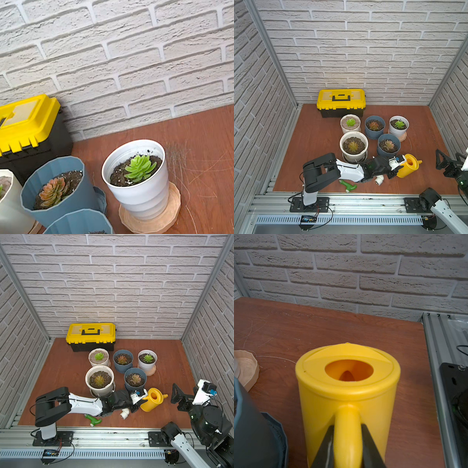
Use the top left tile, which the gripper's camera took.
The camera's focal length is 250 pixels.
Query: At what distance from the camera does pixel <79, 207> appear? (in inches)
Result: 19 inches
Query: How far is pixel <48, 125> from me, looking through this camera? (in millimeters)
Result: 720 millimeters
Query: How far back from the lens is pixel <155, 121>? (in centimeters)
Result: 82 centimeters
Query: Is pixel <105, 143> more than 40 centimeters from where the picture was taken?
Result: Yes
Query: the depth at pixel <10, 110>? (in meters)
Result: 0.80 meters
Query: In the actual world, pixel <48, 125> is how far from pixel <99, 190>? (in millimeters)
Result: 225 millimeters
